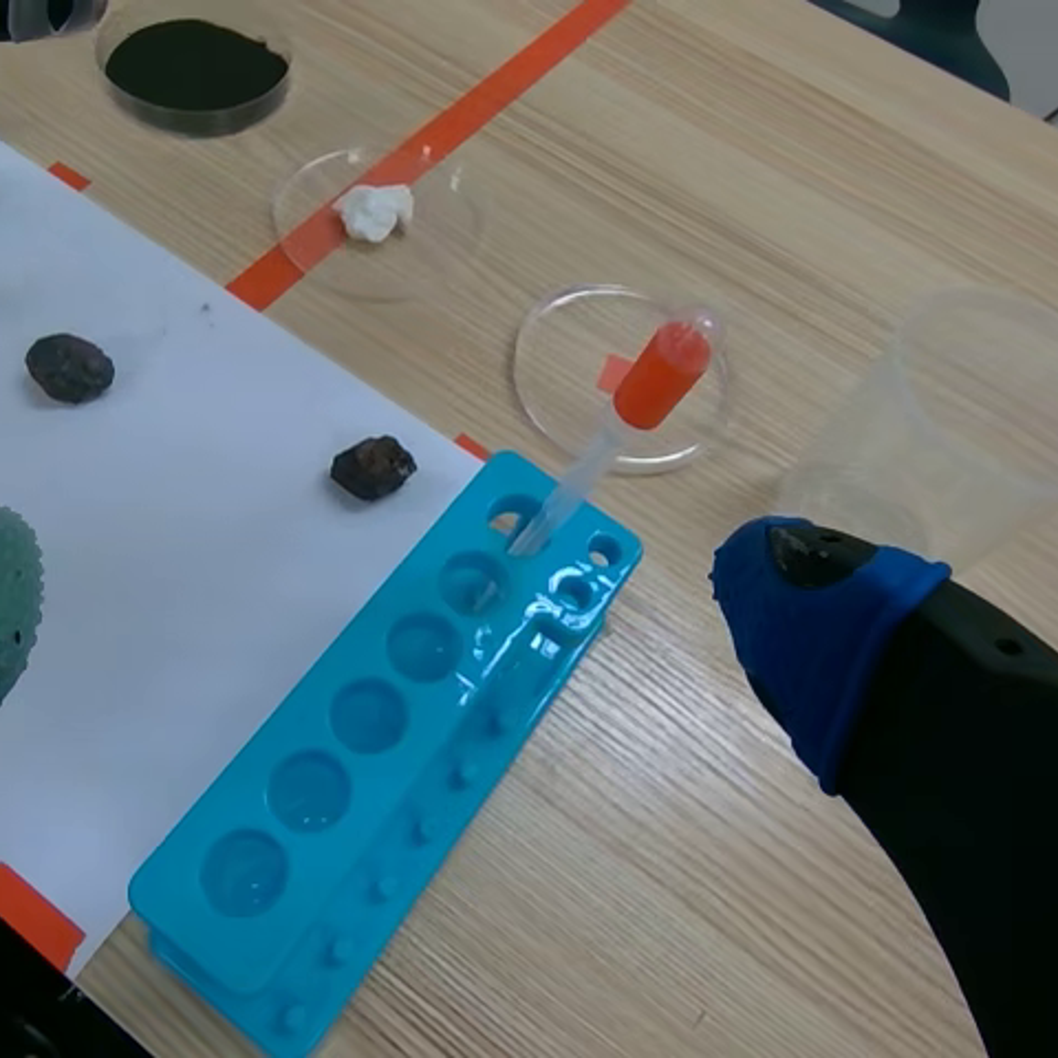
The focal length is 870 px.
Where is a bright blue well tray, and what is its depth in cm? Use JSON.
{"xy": [283, 882], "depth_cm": 18.7}
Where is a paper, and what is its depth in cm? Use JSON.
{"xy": [210, 563], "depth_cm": 29.5}
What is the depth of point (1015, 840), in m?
0.072
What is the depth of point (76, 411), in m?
0.315
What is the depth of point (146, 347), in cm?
33.1
